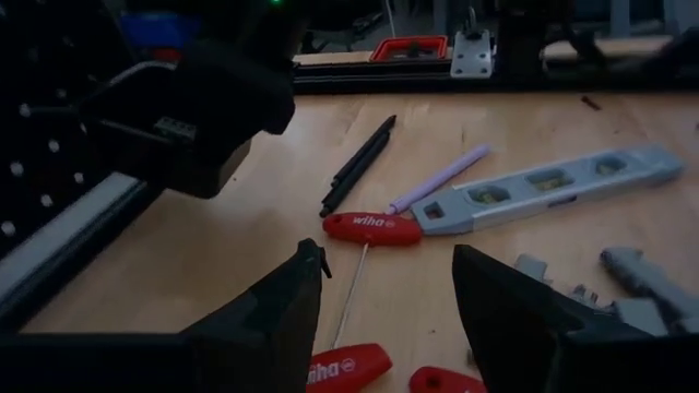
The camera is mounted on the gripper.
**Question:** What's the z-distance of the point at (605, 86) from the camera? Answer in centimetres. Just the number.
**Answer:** 41

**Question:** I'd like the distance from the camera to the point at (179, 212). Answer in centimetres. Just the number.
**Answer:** 35

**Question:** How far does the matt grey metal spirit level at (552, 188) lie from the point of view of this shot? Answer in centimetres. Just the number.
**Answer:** 29

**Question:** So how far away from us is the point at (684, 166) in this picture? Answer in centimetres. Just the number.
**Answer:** 28

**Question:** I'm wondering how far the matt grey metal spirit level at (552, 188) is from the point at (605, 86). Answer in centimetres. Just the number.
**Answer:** 22

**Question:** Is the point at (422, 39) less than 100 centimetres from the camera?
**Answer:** Yes

